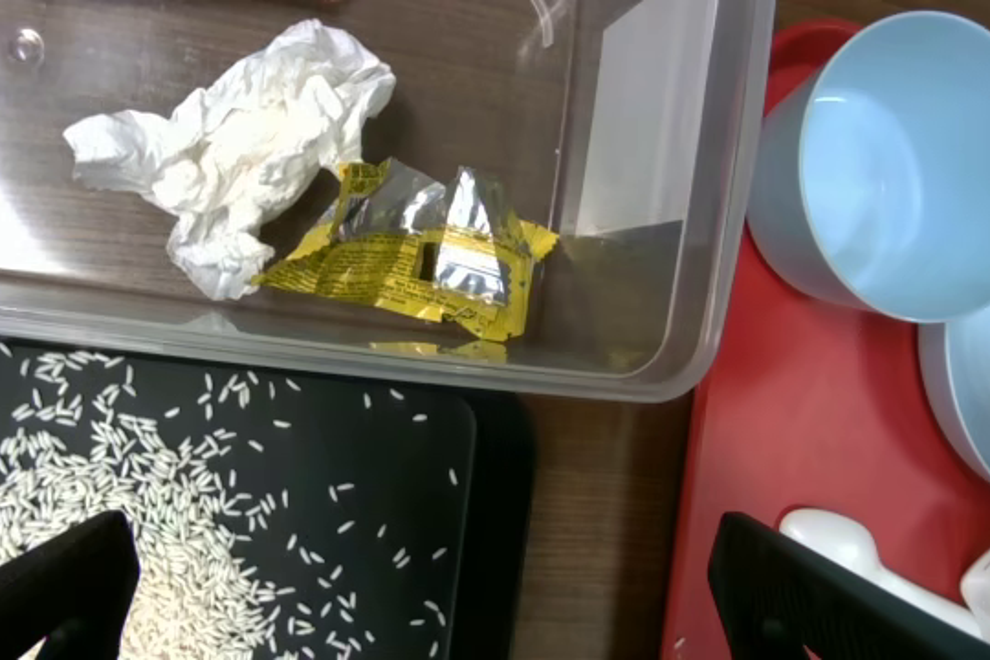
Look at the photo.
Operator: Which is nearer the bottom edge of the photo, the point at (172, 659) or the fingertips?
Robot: The point at (172, 659) is nearer the bottom of the photo than the fingertips.
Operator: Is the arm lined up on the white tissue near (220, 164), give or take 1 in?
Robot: No.
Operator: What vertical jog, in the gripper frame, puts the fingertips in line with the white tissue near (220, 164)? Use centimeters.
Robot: It's 3.6 cm up in the gripper's frame.
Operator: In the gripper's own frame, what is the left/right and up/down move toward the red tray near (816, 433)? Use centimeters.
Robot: Move 18.2 cm to the right and 9.2 cm down.
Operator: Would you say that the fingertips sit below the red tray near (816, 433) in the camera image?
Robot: Yes.
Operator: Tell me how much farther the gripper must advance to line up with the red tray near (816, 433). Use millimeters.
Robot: The red tray near (816, 433): 156 mm.
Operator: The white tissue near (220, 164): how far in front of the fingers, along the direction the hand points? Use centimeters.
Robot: 12.6 cm from the fingertips.
